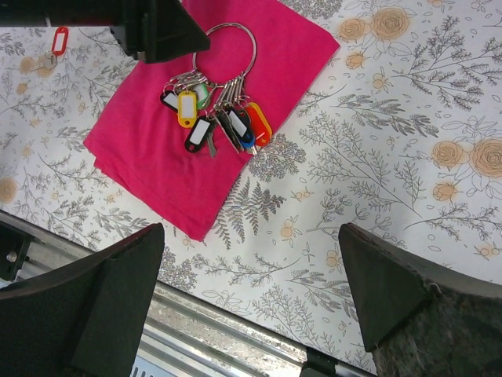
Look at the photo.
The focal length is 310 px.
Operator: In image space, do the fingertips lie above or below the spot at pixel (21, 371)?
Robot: above
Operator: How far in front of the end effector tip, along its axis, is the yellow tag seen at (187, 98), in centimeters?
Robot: 24.1 centimeters
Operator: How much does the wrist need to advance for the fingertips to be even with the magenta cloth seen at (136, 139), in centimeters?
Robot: 21.6 centimeters
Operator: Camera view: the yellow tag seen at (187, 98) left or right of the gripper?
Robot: left
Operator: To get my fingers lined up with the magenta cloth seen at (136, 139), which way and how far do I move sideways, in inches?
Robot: 5.8 inches to the left
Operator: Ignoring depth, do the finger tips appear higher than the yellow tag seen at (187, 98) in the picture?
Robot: no
